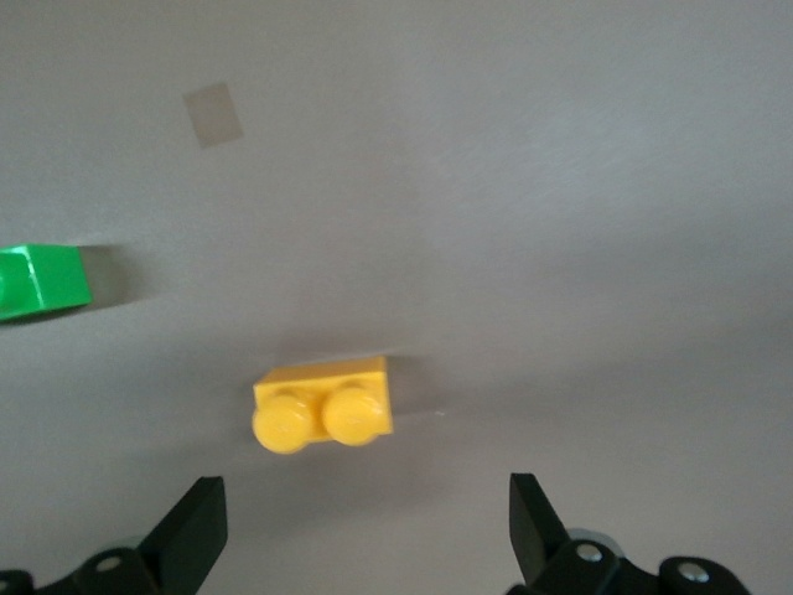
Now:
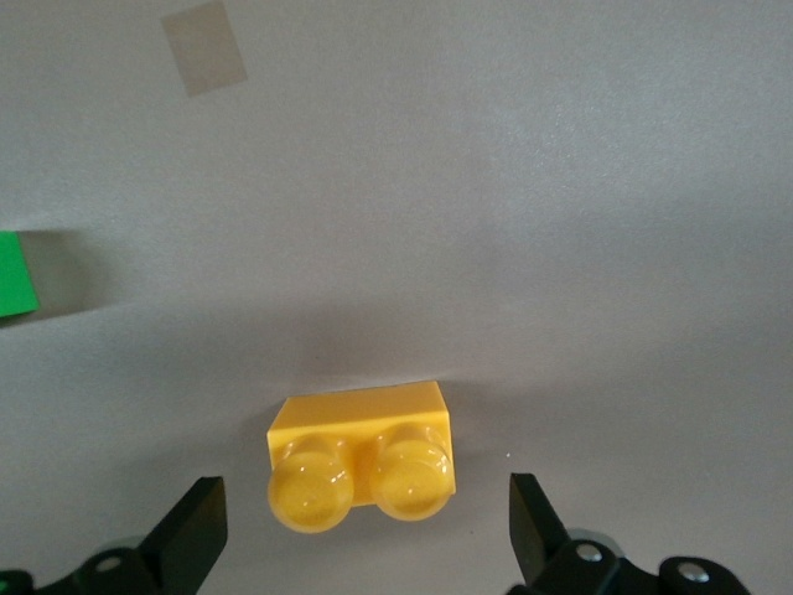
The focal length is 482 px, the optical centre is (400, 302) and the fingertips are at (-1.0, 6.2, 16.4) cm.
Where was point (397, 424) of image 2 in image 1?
[346, 380]
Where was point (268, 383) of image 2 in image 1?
[258, 357]
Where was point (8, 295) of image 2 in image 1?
[69, 292]
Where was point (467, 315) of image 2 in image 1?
[406, 306]
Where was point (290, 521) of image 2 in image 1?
[268, 440]
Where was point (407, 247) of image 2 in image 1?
[359, 255]
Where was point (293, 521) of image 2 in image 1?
[269, 440]
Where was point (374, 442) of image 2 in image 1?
[329, 393]
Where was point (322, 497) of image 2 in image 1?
[290, 424]
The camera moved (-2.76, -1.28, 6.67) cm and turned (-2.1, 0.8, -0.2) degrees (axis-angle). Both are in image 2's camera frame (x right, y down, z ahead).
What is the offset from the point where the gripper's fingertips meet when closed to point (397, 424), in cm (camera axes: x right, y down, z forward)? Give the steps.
In image 1: (346, 380)
Lens distortion: small
Corrected for the turn = (346, 380) rotated by (2.1, -0.8, 0.2) degrees = (339, 362)
Disparity in y = 362 − 424 = -62 px
Pixels from centre = 362 − 302 = 60 px
Depth = (focal length × move down − pixels from centre × move ahead) / disparity = (482 × (-1.28) − 60 × 6.67) / (-62) = (-616.96 − 400.2) / (-62) = -1017.16 / (-62) = 16.4 cm
Right of the camera = (x − centre x) × depth / focal length = (397 − 400) × 16.4 / 482 = -0.1 cm
Down from the camera = (y − centre y) × depth / focal length = (424 − 302) × 16.4 / 482 = 4.2 cm
From the fingertips = (right, down, depth) − fingertips = (-0.1, 4.2, 16.4) − (-1.0, 6.2, 16.4) = (0.9, -2.0, 0.0) cm
Between the fingers? no
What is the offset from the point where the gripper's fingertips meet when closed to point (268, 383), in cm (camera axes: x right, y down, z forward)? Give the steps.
In image 1: (258, 357)
Lens distortion: small
Corrected for the turn = (258, 357) rotated by (2.1, -0.8, 0.2) degrees = (251, 339)
Disparity in y = 339 − 383 = -44 px
Pixels from centre = 339 − 302 = 37 px
Depth = (focal length × move down − pixels from centre × move ahead) / disparity = (482 × (-1.28) − 37 × 6.67) / (-44) = (-616.96 − 246.79) / (-44) = -863.75 / (-44) = 19.6 cm
Right of the camera = (x − centre x) × depth / focal length = (268 − 400) × 19.6 / 482 = -5.4 cm
Down from the camera = (y − centre y) × depth / focal length = (383 − 302) × 19.6 / 482 = 3.3 cm
From the fingertips = (right, down, depth) − fingertips = (-5.4, 3.3, 19.6) − (-1.0, 6.2, 16.4) = (-4.4, -2.9, 3.2) cm
Between the fingers? no
